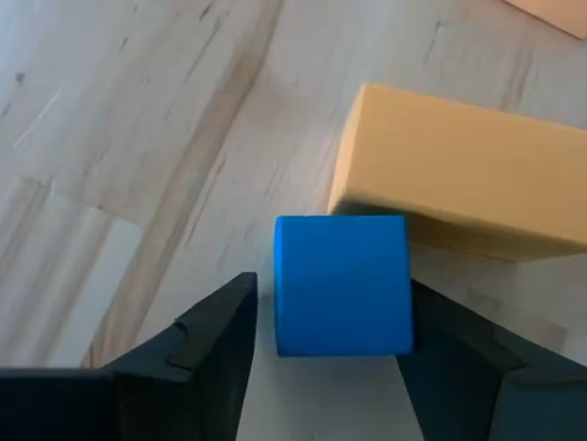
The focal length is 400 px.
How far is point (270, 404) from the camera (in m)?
0.11
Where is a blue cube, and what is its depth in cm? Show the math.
Position in the image: (341, 284)
Endpoints: (343, 216), (343, 355)
Size in the image = 355 − 216 = 139 px
Physical size ≈ 3.0 cm
Depth = focal length × physical size ÷ size in the image = 400 × 3.0 ÷ 139 = 8.6 cm
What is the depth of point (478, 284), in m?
0.12
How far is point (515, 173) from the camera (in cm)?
9.1
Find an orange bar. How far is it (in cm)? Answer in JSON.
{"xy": [473, 172], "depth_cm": 9.1}
